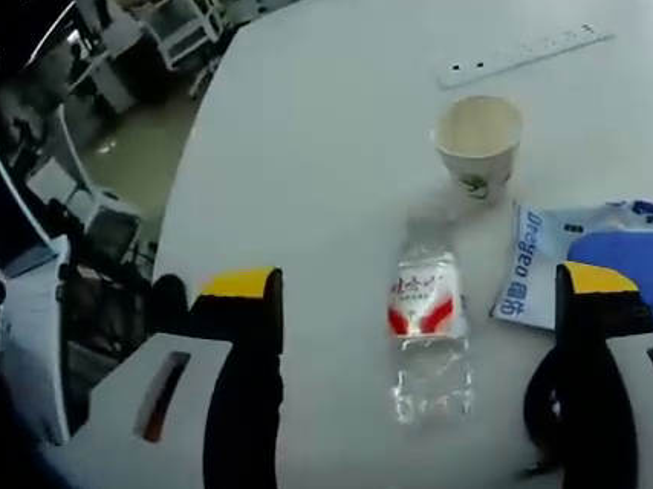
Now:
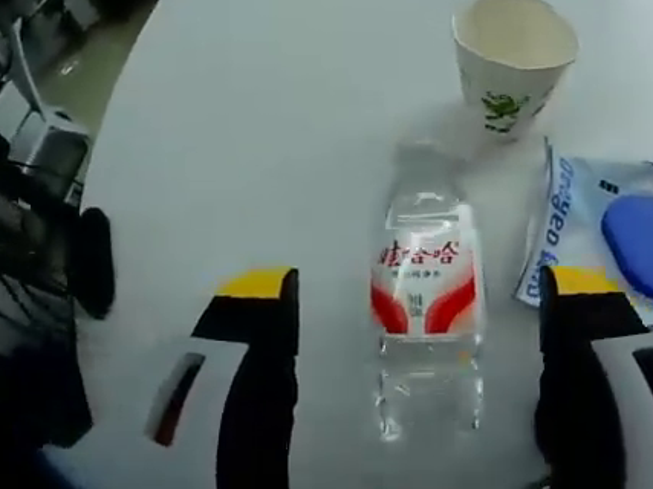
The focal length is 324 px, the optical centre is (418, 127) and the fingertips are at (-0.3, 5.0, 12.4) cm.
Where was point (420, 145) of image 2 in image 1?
[422, 213]
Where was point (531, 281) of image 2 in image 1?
[504, 303]
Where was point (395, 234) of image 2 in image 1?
[400, 274]
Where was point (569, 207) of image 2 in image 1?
[535, 248]
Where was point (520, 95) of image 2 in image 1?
[486, 174]
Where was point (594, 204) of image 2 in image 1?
[559, 243]
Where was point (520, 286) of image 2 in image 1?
[495, 307]
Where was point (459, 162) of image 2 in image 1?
[448, 223]
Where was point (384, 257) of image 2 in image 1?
[394, 289]
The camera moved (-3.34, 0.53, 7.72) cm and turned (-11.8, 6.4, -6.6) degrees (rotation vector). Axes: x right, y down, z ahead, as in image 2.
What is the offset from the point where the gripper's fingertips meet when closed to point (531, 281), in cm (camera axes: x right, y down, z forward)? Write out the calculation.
In image 1: (504, 303)
Lens distortion: noticeable, but triangulation still works here
Corrected for the turn = (504, 303) rotated by (11.8, -6.4, 6.6) degrees = (446, 228)
Disparity in x = 446 - 531 = -85 px
Pixels from centre = 446 - 418 = 28 px
Depth = (focal length * move right - pixels from centre * move ahead) / disparity = (324 * (-3.34) - 28 * 7.72) / (-85) = (-1082.16 - 216.16) / (-85) = -1298.32 / (-85) = 15.3 cm
Right of the camera: about 6.1 cm
Down from the camera: about 8.3 cm
From the fingertips = (right, down, depth) - fingertips = (6.1, 8.3, 15.3) - (-0.3, 5.0, 12.4) = (6.4, 3.3, 2.9) cm
Between the fingers? no
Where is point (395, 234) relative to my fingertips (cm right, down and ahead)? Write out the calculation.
In image 1: (400, 274)
Lens distortion: small
Corrected for the turn = (400, 274) rotated by (11.8, -6.4, 6.6) degrees = (353, 196)
Disparity in x = 353 - 395 = -42 px
Pixels from centre = 353 - 418 = -65 px
Depth = (focal length * move right - pixels from centre * move ahead) / disparity = (324 * (-3.34) - (-65) * 7.72) / (-42) = (-1082.16 - (-501.8)) / (-42) = -580.36 / (-42) = 13.8 cm
Right of the camera = (x - centre x) * depth / focal length = (395 - 418) * 13.8 / 324 = -1.0 cm
Down from the camera = (y - centre y) * depth / focal length = (234 - 127) * 13.8 / 324 = 4.6 cm
From the fingertips = (right, down, depth) - fingertips = (-1.0, 4.6, 13.8) - (-0.3, 5.0, 12.4) = (-0.7, -0.4, 1.4) cm
Between the fingers? maybe
